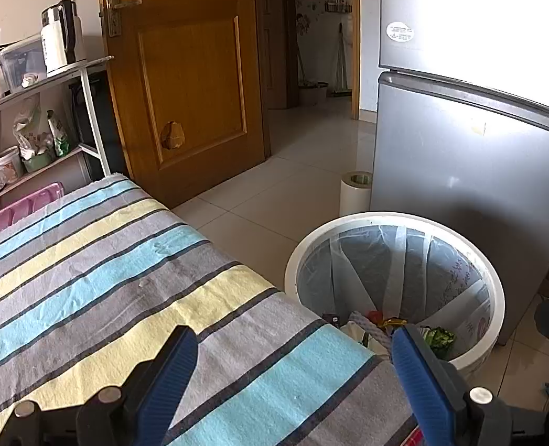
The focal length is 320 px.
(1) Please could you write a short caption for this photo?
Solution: Striped tablecloth beside a lined bin
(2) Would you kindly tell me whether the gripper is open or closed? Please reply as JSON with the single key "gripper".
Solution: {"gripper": "open"}
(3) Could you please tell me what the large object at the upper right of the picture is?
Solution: It is a silver-grey fridge.
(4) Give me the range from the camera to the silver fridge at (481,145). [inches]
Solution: Around 20.2 inches
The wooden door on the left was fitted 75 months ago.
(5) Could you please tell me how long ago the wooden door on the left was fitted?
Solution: The wooden door on the left was fitted 75 months ago.
